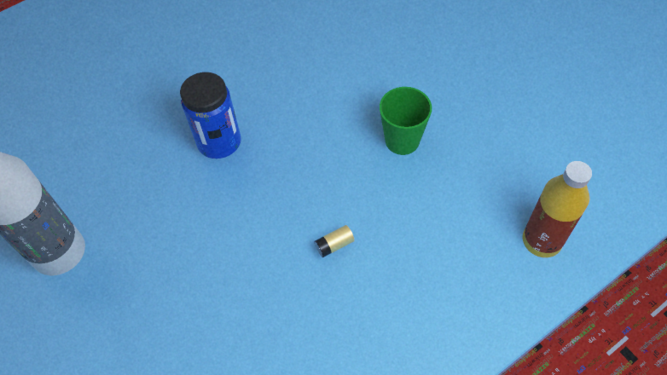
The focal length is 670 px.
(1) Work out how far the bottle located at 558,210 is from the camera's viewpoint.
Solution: 818 millimeters
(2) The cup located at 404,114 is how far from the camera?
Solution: 1018 millimeters
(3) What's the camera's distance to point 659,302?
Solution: 1608 millimeters
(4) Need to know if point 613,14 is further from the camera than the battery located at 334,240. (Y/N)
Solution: Y
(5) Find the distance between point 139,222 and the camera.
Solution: 972 millimeters
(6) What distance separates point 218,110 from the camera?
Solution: 931 millimeters
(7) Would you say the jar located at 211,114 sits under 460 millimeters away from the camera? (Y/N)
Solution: N
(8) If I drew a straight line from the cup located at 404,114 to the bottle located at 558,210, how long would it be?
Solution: 295 millimeters
